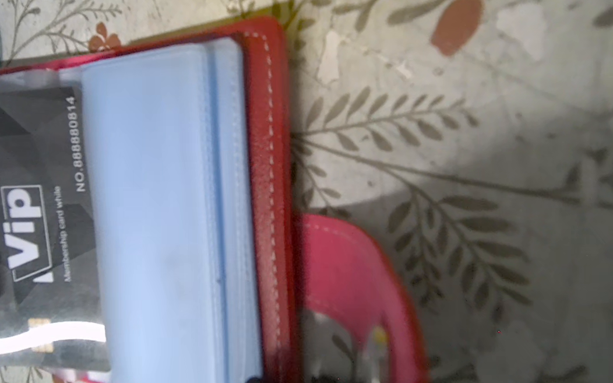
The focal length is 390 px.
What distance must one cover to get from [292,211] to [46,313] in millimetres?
96

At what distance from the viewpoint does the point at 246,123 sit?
0.288 feet

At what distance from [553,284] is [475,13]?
0.048m

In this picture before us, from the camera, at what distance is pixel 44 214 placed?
0.121 metres

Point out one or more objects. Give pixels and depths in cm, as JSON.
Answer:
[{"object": "light blue pocket leaves", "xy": [162, 208], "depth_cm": 9.8}]

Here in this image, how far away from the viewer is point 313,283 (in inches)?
3.61

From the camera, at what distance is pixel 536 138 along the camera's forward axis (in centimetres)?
7.1

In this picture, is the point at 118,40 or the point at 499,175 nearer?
the point at 499,175

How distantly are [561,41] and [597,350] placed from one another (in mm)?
50

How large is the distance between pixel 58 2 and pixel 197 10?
61mm

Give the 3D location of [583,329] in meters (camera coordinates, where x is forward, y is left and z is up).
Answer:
(0.071, -0.048, -0.022)

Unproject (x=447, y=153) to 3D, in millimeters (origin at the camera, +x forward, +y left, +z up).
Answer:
(78, -27, 7)

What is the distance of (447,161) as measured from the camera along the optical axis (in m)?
0.078

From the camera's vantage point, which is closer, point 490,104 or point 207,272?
point 490,104

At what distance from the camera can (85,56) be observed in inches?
4.46

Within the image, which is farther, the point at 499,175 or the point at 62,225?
the point at 62,225

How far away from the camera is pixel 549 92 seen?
0.069m

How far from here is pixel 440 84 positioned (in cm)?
7.6
